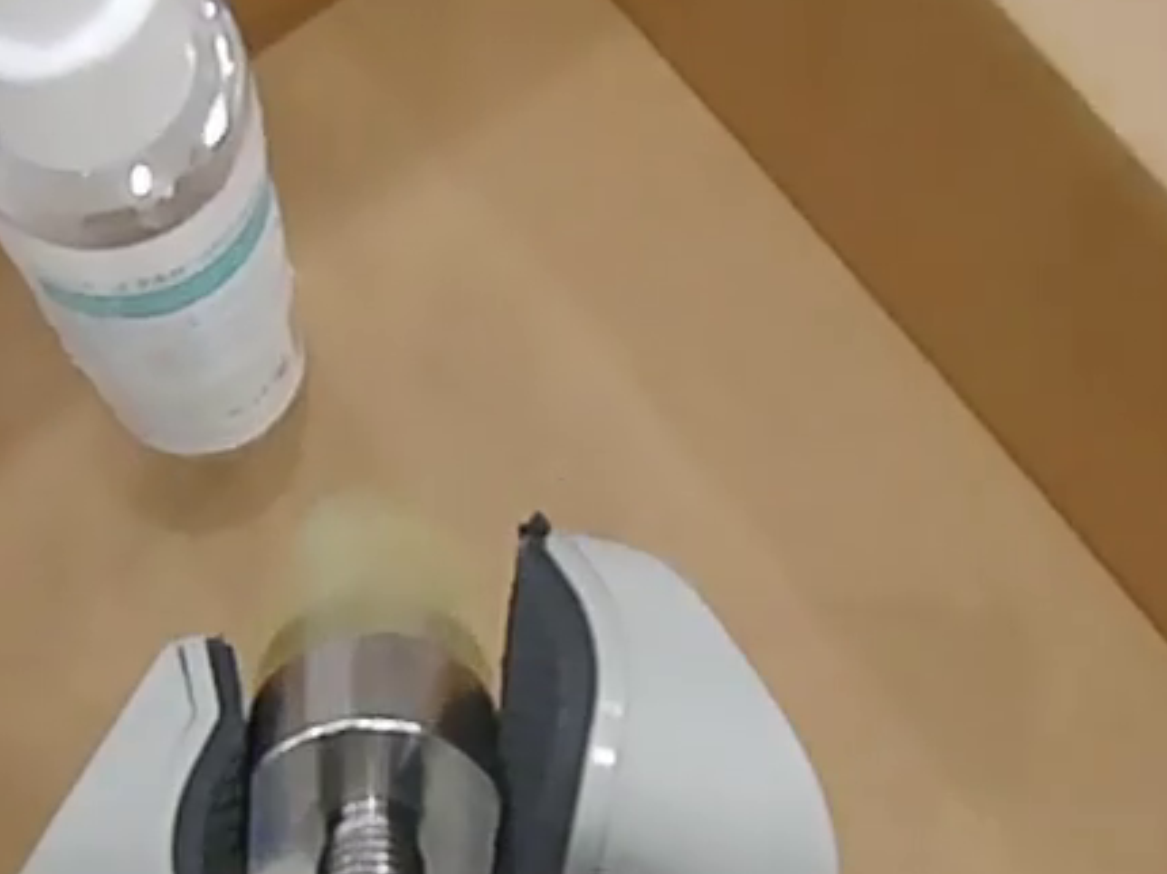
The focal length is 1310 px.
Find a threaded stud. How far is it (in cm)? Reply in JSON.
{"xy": [356, 791], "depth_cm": 11.3}
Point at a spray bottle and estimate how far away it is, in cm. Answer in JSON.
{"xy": [112, 161], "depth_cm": 15.0}
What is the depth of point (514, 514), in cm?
24.2
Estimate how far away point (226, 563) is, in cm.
24.1
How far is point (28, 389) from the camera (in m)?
0.247
